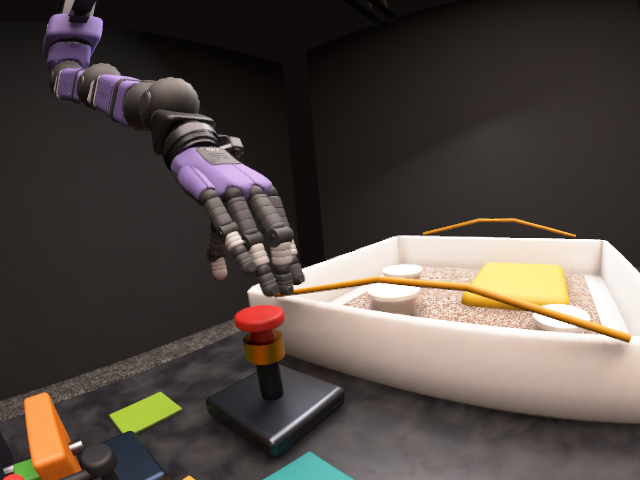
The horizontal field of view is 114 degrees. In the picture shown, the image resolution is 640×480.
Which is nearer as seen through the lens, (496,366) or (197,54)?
(496,366)

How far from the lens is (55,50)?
578 millimetres

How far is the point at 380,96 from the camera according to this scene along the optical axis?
7.950ft

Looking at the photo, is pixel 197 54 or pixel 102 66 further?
pixel 197 54

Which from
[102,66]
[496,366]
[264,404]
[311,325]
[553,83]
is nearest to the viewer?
[496,366]

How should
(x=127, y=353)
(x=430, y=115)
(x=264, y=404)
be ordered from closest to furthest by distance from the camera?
(x=264, y=404) → (x=127, y=353) → (x=430, y=115)

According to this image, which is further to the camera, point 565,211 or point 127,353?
point 127,353

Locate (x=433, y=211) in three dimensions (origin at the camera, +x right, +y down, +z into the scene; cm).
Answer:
(86.0, -21.6, 233.0)

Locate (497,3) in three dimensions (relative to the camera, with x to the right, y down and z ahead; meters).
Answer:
(1.297, -1.728, 1.650)

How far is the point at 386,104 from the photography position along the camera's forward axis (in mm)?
2406

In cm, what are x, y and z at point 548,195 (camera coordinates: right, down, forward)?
(153.0, -29.8, 176.6)

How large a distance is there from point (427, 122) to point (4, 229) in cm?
298.9

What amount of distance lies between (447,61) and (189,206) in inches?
89.16

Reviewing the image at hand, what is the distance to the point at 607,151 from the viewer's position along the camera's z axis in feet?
4.718

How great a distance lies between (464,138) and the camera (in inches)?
81.71

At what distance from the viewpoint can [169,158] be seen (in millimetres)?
302

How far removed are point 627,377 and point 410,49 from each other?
8.558 feet

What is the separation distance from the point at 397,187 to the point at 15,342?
117.28 inches

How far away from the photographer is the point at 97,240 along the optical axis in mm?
1791

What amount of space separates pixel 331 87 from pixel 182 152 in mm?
2739

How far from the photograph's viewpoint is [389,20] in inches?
84.14

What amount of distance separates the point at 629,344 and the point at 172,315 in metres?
2.542

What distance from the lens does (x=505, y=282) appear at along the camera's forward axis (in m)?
0.548
